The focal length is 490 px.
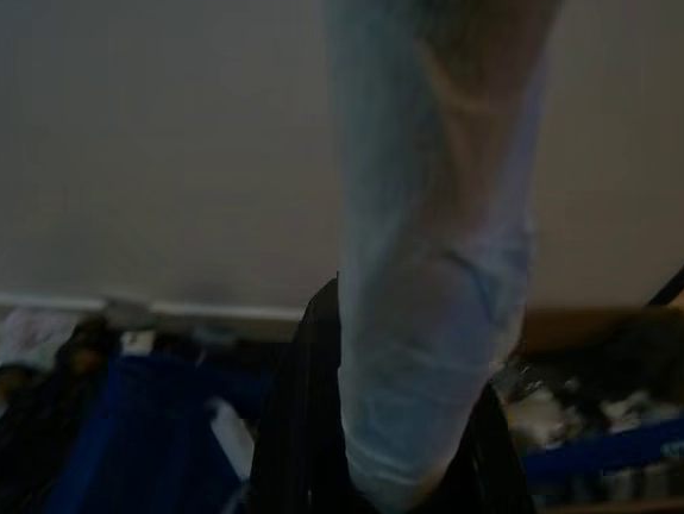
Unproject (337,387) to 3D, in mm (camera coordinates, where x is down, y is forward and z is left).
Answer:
(19, 72, 1)

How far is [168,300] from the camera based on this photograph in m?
0.82

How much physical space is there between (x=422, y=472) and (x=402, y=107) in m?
0.04

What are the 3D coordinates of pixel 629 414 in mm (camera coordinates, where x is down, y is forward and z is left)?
(243, 749, -444)

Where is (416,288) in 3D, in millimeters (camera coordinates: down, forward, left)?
(3, 52, -8)

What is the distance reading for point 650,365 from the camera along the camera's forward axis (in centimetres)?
80.7

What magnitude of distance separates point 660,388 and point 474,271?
3.004ft

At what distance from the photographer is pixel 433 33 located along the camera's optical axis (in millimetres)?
40

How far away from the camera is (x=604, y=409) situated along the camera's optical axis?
75.6 centimetres

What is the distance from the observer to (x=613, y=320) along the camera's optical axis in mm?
815

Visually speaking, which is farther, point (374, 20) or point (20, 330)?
point (20, 330)

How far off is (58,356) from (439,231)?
0.82 meters

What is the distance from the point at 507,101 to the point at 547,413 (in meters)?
0.82

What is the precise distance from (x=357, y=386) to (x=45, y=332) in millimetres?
834

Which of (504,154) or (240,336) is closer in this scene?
(504,154)

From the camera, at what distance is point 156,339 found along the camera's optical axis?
2.717ft

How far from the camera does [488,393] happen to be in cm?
7.1

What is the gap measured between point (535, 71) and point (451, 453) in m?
0.04

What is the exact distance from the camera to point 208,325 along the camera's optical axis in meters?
0.85

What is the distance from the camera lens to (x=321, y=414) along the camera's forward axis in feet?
0.22

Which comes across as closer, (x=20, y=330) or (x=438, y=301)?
(x=438, y=301)
